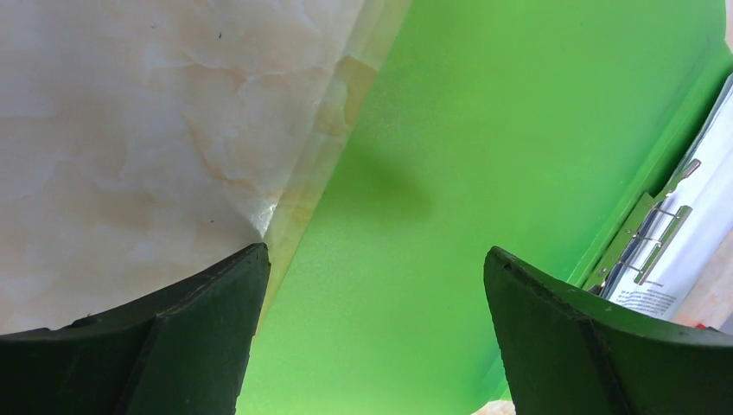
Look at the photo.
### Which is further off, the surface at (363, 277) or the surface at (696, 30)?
surface at (696, 30)

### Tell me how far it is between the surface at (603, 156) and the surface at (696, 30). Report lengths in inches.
4

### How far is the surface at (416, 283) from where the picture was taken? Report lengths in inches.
8

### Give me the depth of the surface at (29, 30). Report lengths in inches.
4

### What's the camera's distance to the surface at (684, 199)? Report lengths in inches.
12

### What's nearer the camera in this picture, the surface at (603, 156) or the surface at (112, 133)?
surface at (112, 133)

